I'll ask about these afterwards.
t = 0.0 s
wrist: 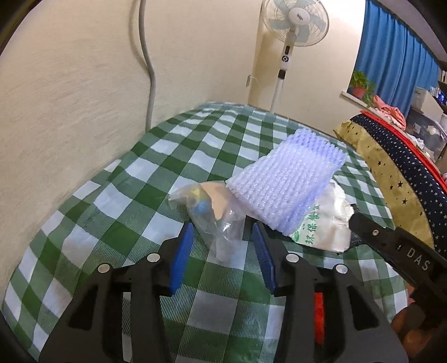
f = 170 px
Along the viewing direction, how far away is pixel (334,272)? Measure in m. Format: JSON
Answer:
{"estimate_m": 0.062}
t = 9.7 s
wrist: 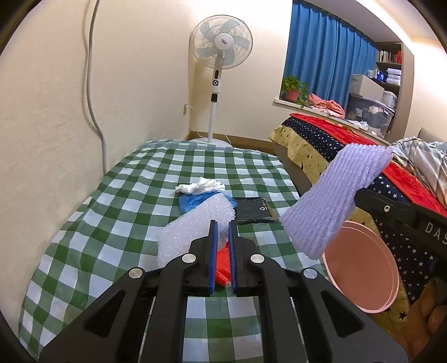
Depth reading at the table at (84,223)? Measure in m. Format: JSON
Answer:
{"estimate_m": 0.205}
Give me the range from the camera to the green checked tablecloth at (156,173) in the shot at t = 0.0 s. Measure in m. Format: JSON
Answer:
{"estimate_m": 0.187}
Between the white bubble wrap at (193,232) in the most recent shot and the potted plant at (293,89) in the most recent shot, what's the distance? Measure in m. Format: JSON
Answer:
{"estimate_m": 1.864}
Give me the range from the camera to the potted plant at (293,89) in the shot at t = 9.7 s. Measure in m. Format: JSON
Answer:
{"estimate_m": 1.506}
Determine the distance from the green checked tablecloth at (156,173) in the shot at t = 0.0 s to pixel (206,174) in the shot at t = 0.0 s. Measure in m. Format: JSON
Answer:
{"estimate_m": 0.060}
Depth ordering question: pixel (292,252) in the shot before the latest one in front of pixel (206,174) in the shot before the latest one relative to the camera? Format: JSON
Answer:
{"estimate": true}
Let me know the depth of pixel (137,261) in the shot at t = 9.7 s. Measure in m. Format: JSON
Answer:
{"estimate_m": 0.201}
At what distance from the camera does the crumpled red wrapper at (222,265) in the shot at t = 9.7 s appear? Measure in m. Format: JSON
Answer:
{"estimate_m": 0.197}
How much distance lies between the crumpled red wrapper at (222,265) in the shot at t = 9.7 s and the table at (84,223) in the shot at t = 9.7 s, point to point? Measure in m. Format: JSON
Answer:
{"estimate_m": 0.227}
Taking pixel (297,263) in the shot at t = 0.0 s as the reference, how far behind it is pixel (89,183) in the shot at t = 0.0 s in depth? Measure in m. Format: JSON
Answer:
{"estimate_m": 0.086}
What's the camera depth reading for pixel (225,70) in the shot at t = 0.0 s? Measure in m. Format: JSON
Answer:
{"estimate_m": 0.531}
